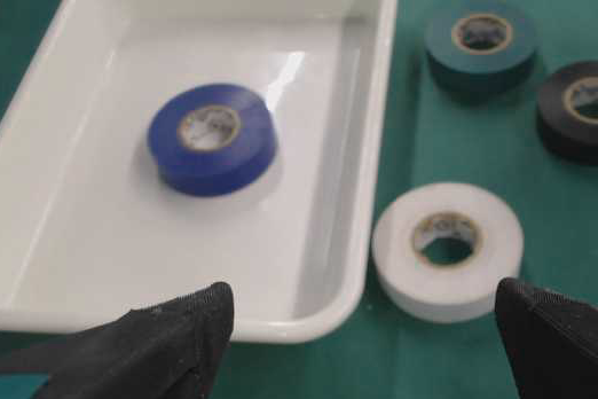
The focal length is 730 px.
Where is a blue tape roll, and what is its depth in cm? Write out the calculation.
Pixel: (213, 143)
Endpoints: (157, 162), (270, 117)
Size in pixels = sqrt((270 - 157)**2 + (162 - 117)**2) = 122 px
True size ~ 7.0 cm
Depth = focal length * true size / size in pixels = 730 * 7.0 / 122 = 41.9 cm
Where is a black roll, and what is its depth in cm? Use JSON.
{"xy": [597, 106], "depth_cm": 43.0}
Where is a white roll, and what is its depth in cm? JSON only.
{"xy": [455, 292], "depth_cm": 35.3}
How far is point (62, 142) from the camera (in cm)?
45.6
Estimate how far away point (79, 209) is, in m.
0.433
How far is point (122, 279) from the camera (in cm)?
40.2
